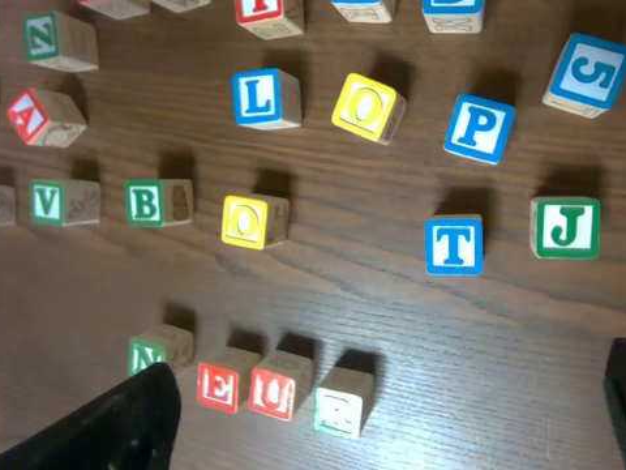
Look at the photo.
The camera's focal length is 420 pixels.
where's the yellow cube at pixel (369, 111) from the tool tip, lateral vertical and depth
Answer in a sentence. That's 6 mm to the left, 35 mm up and 166 mm forward.
What distance separates the yellow block at pixel (244, 209) from the camera? Tell me briefly. Looks like 257 mm.
Along the gripper's pointing direction, how far is the fingertip plane from the small wooden cube at pixel (157, 197)? Tell me briefly. Approximately 185 mm.
How far forward is the red-lettered cube at pixel (282, 374), measured from the fingertips along where the gripper points? Tell me briefly. Roughly 134 mm.
